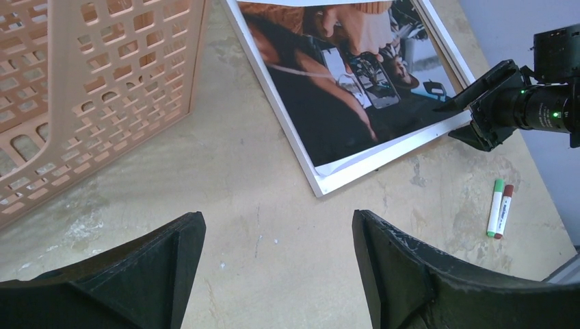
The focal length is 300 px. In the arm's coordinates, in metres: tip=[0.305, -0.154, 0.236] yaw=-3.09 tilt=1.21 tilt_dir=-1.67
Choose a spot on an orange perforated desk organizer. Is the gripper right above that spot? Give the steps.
Orange perforated desk organizer: at (124, 55)
Spot straight below the gripper: (216, 249)
Gap right in the image ≈ -0.100 m
Gap up in the image ≈ 0.120 m
Image right, in the arm's axes = (cos(yaw), sin(yaw)) = (cos(-3.09), sin(-3.09)) = (-0.999, -0.052)
Image up, in the arm's axes = (-sin(yaw), cos(yaw)) = (0.052, -0.999)
Move = gap right × image right + gap up × image up = -0.100 × (-0.999, -0.052) + 0.120 × (0.052, -0.999) = (0.106, -0.115) m
Goal = tip + move = (0.305, -0.154) + (0.106, -0.115) = (0.411, -0.269) m
Length of the move = √(0.106² + (-0.115)²) = 0.156 m
Lined up (within 0.02 m)? 0.156 ≥ 0.02, so no
